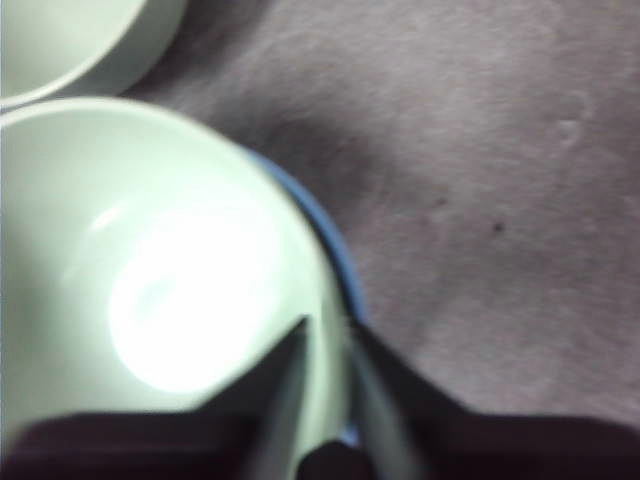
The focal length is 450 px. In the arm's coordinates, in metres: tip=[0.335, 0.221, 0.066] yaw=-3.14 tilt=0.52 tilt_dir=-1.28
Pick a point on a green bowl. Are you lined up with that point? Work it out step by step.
Green bowl: pixel (150, 279)
Spot straight below the gripper: (327, 325)
Offset right in the image ≈ -0.074 m
Offset up in the image ≈ 0.014 m
Image right, in the arm's axes = (cos(yaw), sin(yaw)) = (cos(-3.14), sin(-3.14)) = (-1.000, -0.002)
Image up, in the arm's axes = (-sin(yaw), cos(yaw)) = (0.002, -1.000)
Move = offset right × image right + offset up × image up = -0.074 × (-1.000, -0.002) + 0.014 × (0.002, -1.000) = (0.074, -0.014) m
Goal = tip + move = (0.335, 0.221) + (0.074, -0.014) = (0.409, 0.207) m
Length of the move = √(0.074² + (-0.014)²) = 0.075 m
Lined up (within 0.02 m)? 0.075 ≥ 0.02, so no
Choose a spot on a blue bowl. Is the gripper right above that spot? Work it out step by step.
Blue bowl: pixel (341, 271)
Spot straight below the gripper: (327, 325)
Offset right in the image ≈ 0.002 m
Offset up in the image ≈ 0.017 m
Image right, in the arm's axes = (cos(yaw), sin(yaw)) = (cos(-3.14), sin(-3.14)) = (-1.000, -0.002)
Image up, in the arm's axes = (-sin(yaw), cos(yaw)) = (0.002, -1.000)
Move = offset right × image right + offset up × image up = 0.002 × (-1.000, -0.002) + 0.017 × (0.002, -1.000) = (-0.002, -0.017) m
Goal = tip + move = (0.335, 0.221) + (-0.002, -0.017) = (0.333, 0.204) m
Length of the move = √((-0.002)² + (-0.017)²) = 0.017 m
Lined up (within 0.02 m)? 0.017 < 0.02, so yes
